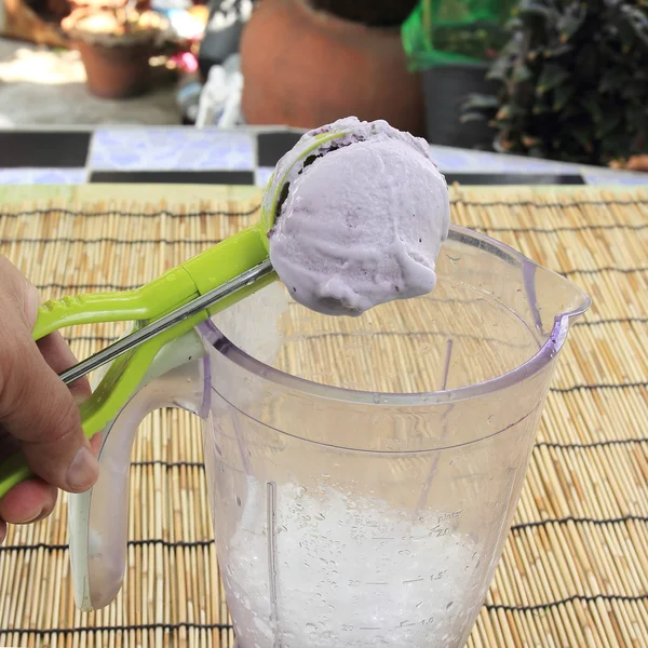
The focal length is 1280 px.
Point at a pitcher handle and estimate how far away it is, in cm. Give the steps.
Location: (113, 474)
Opposite edges: (75, 602), (193, 329)
Apparent span = √((193 - 75)² + (602 - 329)²) = 297 px
Actual span ≈ 10.3 cm
Depth = focal length · actual span / apparent span = 1280 · 10.3 / 297 = 44.4 cm
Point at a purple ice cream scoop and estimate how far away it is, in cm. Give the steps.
Location: (360, 220)
Opposite edges: (319, 311), (401, 132)
Apparent span = √((401 - 319)² + (311 - 132)²) = 197 px
Actual span ≈ 6.4 cm
Depth = focal length · actual span / apparent span = 1280 · 6.4 / 197 = 41.6 cm
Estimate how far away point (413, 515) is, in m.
0.431
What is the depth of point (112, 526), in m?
0.452
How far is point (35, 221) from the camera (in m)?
0.643
